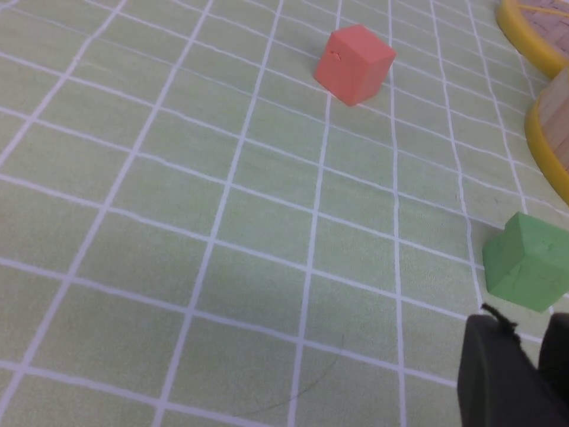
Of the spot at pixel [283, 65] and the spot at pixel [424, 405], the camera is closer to the spot at pixel [424, 405].
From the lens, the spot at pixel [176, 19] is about 0.365 m away.
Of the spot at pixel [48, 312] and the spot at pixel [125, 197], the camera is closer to the spot at pixel [48, 312].
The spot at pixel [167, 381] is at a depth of 0.197 m.
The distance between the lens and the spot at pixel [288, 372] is 0.216 m.
